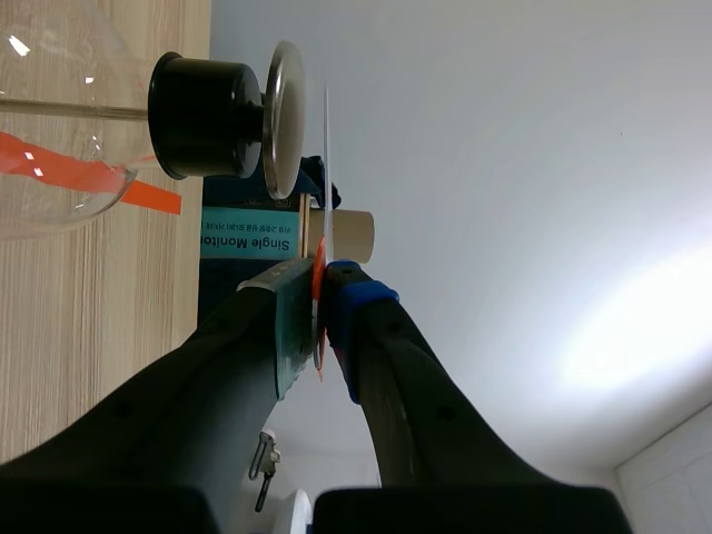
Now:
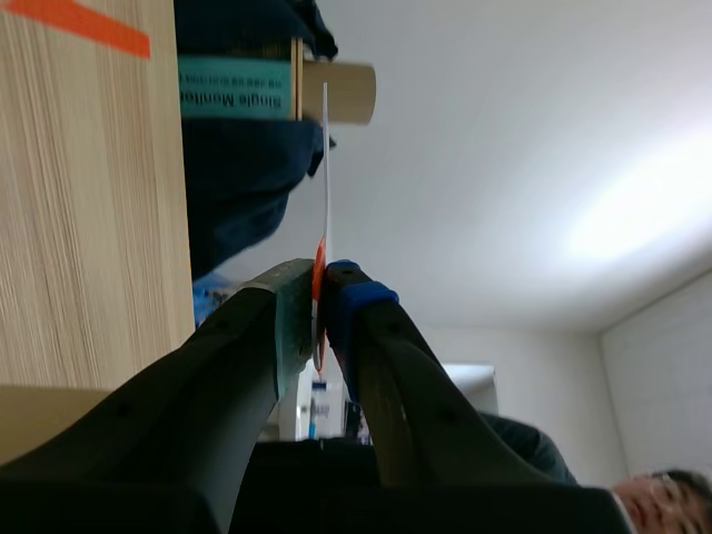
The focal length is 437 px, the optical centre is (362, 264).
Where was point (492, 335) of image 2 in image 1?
hidden
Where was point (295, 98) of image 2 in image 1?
[302, 241]
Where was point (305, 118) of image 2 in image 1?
[310, 258]
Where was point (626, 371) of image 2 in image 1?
[653, 512]
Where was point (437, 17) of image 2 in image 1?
[428, 168]
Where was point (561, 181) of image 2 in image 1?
[554, 309]
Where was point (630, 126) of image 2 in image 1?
[611, 257]
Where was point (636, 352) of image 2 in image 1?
[659, 489]
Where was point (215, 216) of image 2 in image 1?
hidden
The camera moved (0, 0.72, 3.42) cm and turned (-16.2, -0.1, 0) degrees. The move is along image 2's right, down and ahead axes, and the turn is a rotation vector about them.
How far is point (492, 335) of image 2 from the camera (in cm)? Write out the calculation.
Match in image 1: hidden, so can't triangulate
Depth ≈ 255.5 cm
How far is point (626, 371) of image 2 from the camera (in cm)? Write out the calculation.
Match in image 1: (653, 512)
Lens distortion: small
With the camera's turn undone = (653, 512) rotated by (16.2, 0.1, 0) degrees = (623, 368)
Shift in x = 623 − 626 = -3 px, too small to triangulate
Depth ≈ 228.9 cm
